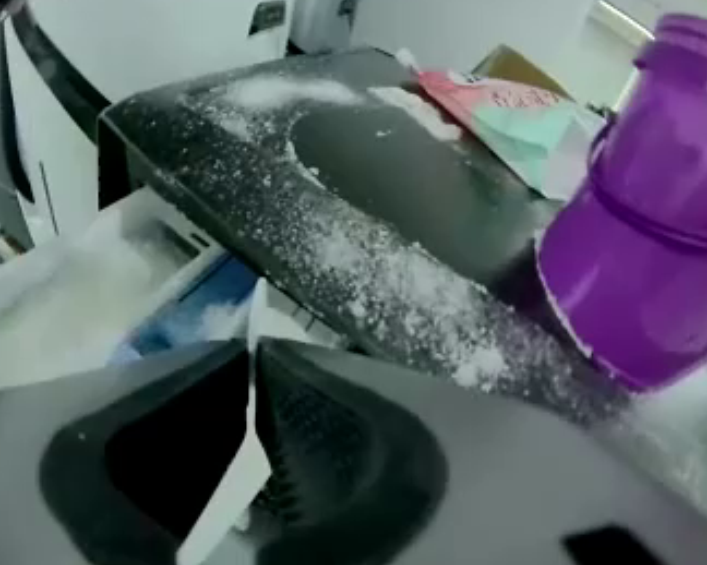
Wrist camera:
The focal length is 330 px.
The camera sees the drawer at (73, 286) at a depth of 13.8 centimetres.
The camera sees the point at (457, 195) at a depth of 23.8 centimetres.
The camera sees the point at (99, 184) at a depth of 17.5 centimetres.
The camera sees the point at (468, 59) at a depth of 116.7 centimetres.
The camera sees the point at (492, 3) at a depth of 99.1 centimetres.
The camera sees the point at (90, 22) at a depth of 21.9 centimetres.
